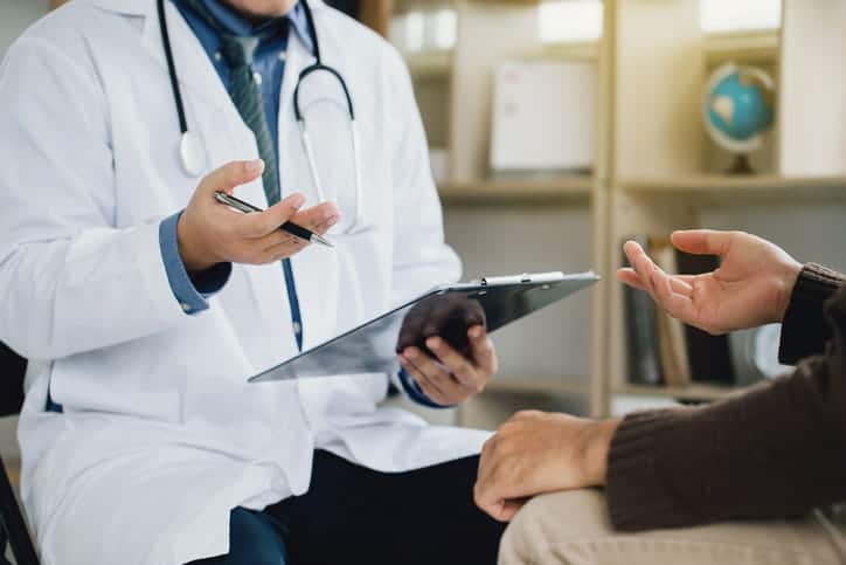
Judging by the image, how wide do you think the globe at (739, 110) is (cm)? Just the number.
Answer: 11.9
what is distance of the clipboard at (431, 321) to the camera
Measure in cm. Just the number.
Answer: 145.6
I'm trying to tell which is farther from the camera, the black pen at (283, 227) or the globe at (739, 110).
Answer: globe
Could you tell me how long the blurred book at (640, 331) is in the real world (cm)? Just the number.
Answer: 24.7
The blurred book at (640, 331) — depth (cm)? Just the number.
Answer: 260.6
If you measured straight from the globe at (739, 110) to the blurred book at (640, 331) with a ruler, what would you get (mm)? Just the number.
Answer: 402
